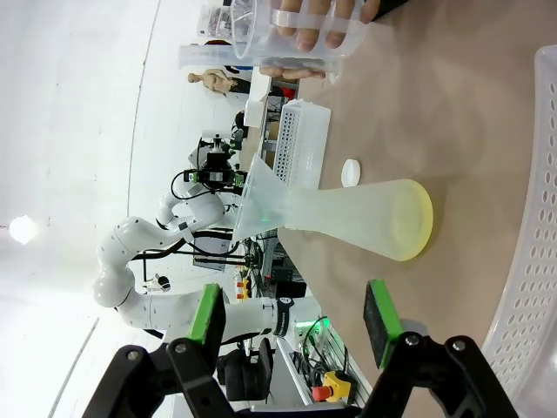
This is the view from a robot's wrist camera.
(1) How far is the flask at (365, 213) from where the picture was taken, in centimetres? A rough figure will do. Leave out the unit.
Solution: 34
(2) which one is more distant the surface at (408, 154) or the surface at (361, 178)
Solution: surface at (361, 178)
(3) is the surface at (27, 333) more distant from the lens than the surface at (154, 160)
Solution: No.
